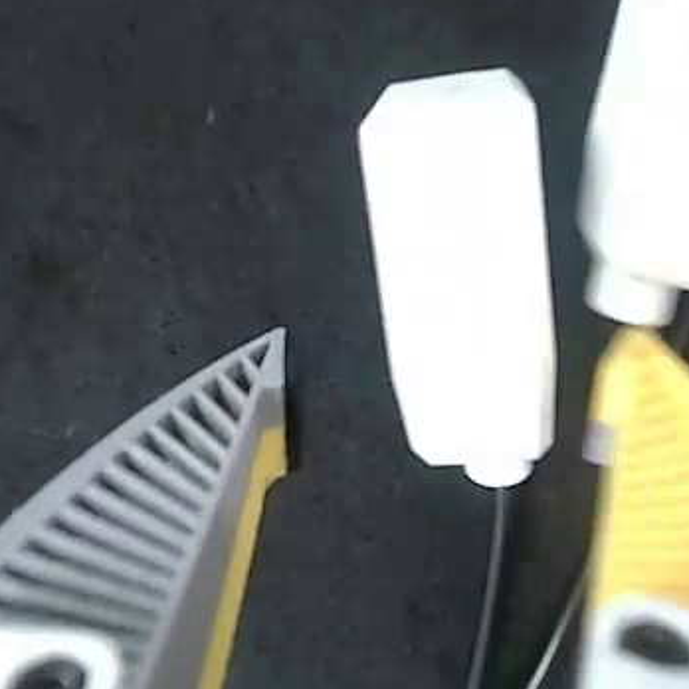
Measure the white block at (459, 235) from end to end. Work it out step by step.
Actual size ≈ 5.6 cm
Endpoints: (442, 77), (487, 484)
Size in pixels = √((487 − 442)² + (484 − 77)²) = 409 px
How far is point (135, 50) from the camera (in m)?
0.14
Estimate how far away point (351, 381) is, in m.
0.15
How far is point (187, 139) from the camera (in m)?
0.14
